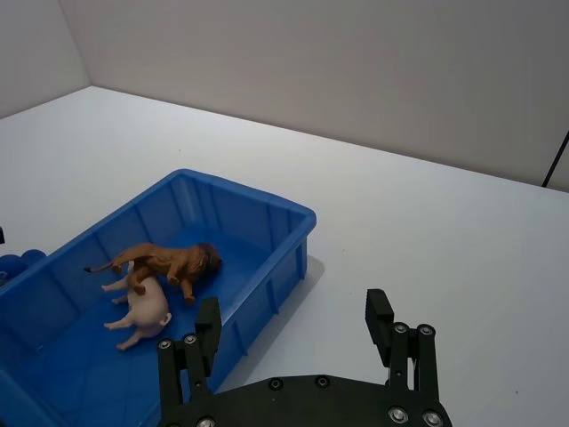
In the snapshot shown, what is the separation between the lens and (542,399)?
0.249m

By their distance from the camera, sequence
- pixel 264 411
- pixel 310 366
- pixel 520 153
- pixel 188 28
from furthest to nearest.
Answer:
pixel 188 28, pixel 520 153, pixel 310 366, pixel 264 411

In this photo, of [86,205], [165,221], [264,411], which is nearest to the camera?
[264,411]

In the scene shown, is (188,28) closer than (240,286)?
No

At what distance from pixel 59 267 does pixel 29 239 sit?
0.572 ft

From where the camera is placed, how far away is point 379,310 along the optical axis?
6.32 inches

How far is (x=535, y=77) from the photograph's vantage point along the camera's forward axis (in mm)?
379

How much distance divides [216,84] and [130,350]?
0.498 metres

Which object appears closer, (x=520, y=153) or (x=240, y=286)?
(x=240, y=286)

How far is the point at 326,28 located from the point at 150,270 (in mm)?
388

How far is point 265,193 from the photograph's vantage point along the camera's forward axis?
0.346m

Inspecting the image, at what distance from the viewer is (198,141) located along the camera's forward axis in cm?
59.3

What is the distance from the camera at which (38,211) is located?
47.1 cm

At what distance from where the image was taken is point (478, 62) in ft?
1.315

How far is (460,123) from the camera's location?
17.73 inches

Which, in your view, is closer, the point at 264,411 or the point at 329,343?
the point at 264,411

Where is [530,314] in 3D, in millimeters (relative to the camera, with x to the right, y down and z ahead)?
(214, 87, 300)

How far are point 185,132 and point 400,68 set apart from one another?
0.369 meters

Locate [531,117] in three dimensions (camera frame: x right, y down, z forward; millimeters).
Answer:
(289, -112, 403)

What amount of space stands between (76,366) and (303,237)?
0.221 meters

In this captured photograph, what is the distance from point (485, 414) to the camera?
0.245 meters

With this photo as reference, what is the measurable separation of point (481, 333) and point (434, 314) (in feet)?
0.126

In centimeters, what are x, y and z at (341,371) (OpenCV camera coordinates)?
(4.7, 12.5, 27.7)
